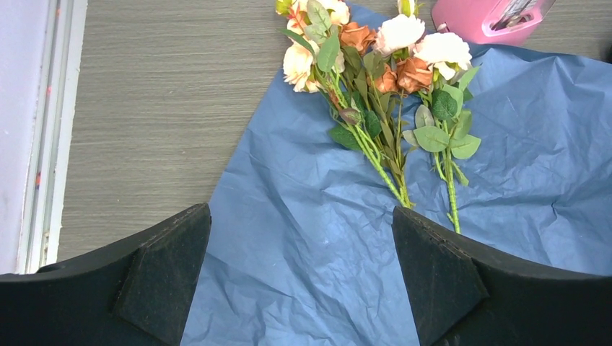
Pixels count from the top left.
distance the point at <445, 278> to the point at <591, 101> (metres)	0.41
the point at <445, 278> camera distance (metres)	0.09
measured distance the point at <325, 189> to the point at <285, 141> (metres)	0.08
